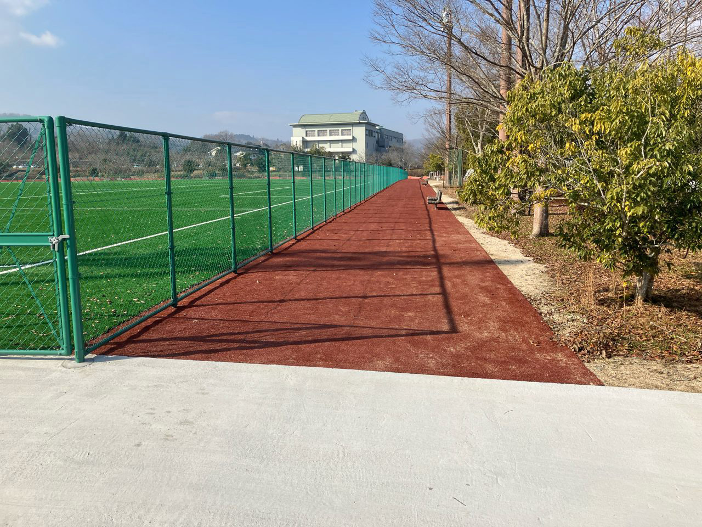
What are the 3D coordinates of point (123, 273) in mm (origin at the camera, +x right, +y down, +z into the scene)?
(-3900, 164, 9000)

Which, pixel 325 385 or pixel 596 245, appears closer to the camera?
pixel 325 385

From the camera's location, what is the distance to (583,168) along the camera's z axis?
234 inches

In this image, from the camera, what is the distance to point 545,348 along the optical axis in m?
5.57

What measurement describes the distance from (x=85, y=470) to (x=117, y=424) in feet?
1.86

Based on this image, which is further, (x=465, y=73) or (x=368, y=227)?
(x=368, y=227)

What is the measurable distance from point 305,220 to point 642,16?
1065 cm

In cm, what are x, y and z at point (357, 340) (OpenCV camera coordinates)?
(7, 84, 576)

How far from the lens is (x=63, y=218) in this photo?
504cm

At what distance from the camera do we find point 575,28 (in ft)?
36.6

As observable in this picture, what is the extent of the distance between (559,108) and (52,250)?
5.48 meters

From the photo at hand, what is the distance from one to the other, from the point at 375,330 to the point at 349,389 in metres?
1.75

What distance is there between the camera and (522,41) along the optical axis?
425 inches

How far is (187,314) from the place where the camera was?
21.7ft

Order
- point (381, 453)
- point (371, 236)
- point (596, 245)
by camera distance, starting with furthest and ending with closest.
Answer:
1. point (371, 236)
2. point (596, 245)
3. point (381, 453)

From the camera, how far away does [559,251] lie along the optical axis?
11484mm

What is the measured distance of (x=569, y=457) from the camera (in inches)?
135

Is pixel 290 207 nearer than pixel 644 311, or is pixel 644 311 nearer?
pixel 644 311

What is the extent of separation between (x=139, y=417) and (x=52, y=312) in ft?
11.9

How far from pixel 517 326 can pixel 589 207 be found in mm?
1654

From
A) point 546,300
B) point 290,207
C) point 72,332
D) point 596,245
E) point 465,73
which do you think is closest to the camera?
point 72,332

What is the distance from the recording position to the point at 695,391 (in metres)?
4.47

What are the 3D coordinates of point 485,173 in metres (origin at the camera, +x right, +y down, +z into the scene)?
(1.75, -1.17, 6.86)
